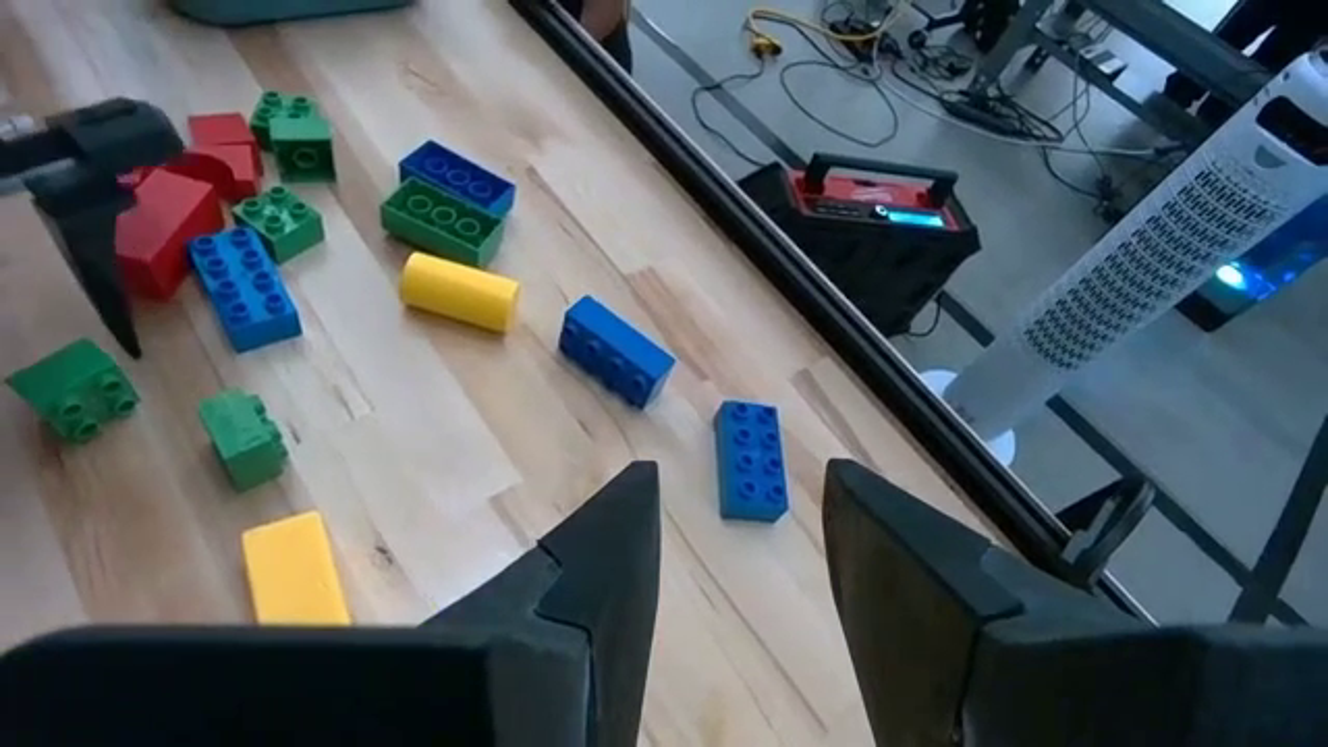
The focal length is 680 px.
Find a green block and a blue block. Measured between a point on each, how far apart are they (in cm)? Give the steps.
Green block: at (75, 386), depth ≈ 27.8 cm
Blue block: at (602, 341), depth ≈ 36.9 cm
Gap across the image ≈ 21.2 cm
Depth gap = 36.9 - 27.8 = 9.1 cm
Total distance = sqrt(gap across the image^2 + depth gap^2) = sqrt(21.2^2 + 9.1^2) = 23.1 cm
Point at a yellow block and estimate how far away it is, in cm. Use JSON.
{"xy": [287, 550], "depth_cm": 26.6}
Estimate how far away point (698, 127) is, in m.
2.221
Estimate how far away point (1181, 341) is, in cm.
224.8
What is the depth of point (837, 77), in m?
2.702
